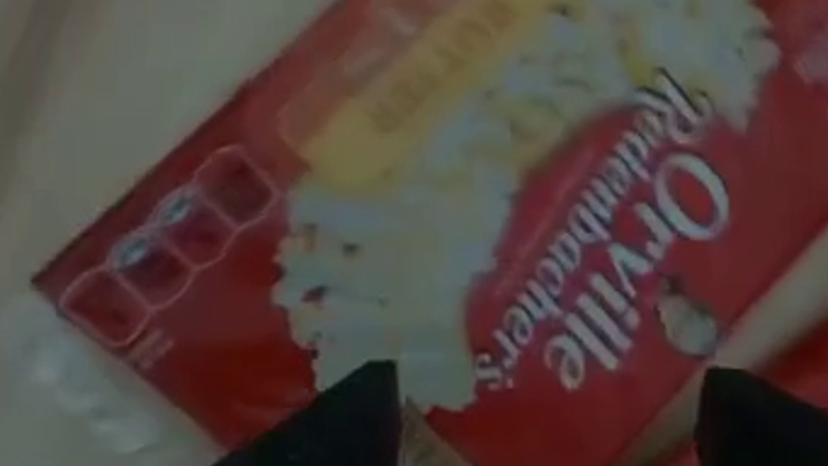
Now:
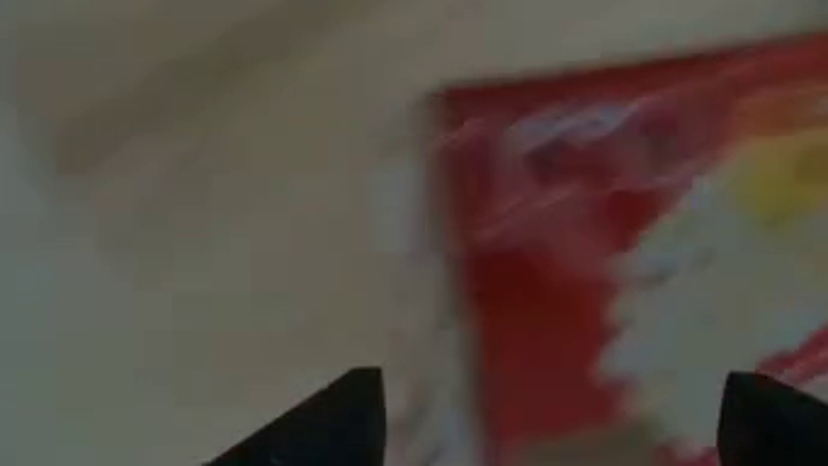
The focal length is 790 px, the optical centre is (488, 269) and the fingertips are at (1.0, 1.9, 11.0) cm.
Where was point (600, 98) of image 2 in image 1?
[164, 194]
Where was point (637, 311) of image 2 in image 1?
[318, 326]
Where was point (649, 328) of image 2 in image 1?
[343, 329]
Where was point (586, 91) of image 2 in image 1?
[149, 198]
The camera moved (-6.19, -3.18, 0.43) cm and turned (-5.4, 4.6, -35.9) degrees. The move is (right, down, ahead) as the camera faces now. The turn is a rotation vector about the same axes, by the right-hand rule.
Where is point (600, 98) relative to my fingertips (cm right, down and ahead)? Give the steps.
Same point in image 1: (164, 194)
Lens distortion: small
Corrected for the turn = (164, 194) rotated by (5.4, -4.6, 35.9) degrees = (219, -88)
Parallax in x = 219 - 600 = -381 px
Pixels from centre = 219 - 488 = -269 px
Depth = (focal length × move right - pixels from centre × move ahead) / parallax = (790 × (-6.19) - (-269) × 0.43) / (-381) = (-4890.1 - (-115.67)) / (-381) = -4774.43 / (-381) = 12.5 cm
Right of the camera = (x - centre x) × depth / focal length = (600 - 488) × 12.5 / 790 = 1.8 cm
Down from the camera = (y - centre y) × depth / focal length = (98 - 269) × 12.5 / 790 = -2.7 cm
From the fingertips = (right, down, depth) - fingertips = (1.8, -2.7, 12.5) - (1.0, 1.9, 11.0) = (0.8, -4.6, 1.5) cm
Would closing now pinch that exact spot? no
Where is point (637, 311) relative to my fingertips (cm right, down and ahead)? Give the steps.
Same point in image 1: (318, 326)
Lens distortion: small
Corrected for the turn = (318, 326) rotated by (5.4, -4.6, 35.9) degrees = (275, 124)
Parallax in x = 275 - 637 = -362 px
Pixels from centre = 275 - 488 = -213 px
Depth = (focal length × move right - pixels from centre × move ahead) / parallax = (790 × (-6.19) - (-213) × 0.43) / (-362) = (-4890.1 - (-91.59)) / (-362) = -4798.51 / (-362) = 13.3 cm
Right of the camera = (x - centre x) × depth / focal length = (637 - 488) × 13.3 / 790 = 2.5 cm
Down from the camera = (y - centre y) × depth / focal length = (311 - 269) × 13.3 / 790 = 0.7 cm
From the fingertips = (right, down, depth) - fingertips = (2.5, 0.7, 13.3) - (1.0, 1.9, 11.0) = (1.5, -1.2, 2.3) cm
Would closing now pinch that exact spot? no
